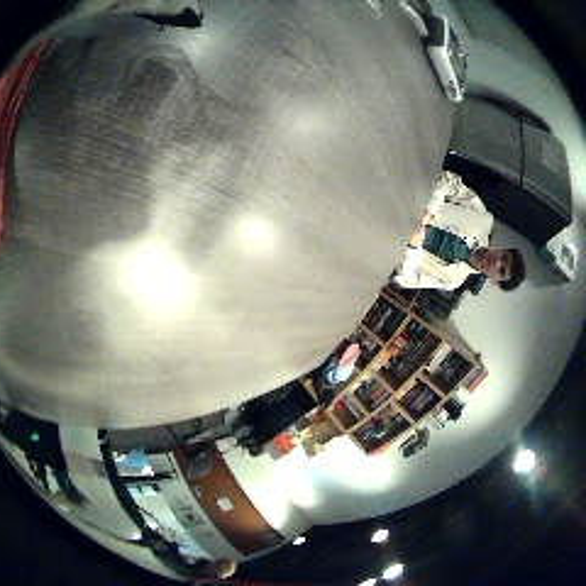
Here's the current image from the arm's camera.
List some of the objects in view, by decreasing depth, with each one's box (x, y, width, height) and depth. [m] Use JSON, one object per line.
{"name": "ceiling light", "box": [237, 217, 39, 37], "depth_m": 0.133}
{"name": "ceiling light", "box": [120, 242, 75, 75], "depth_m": 0.103}

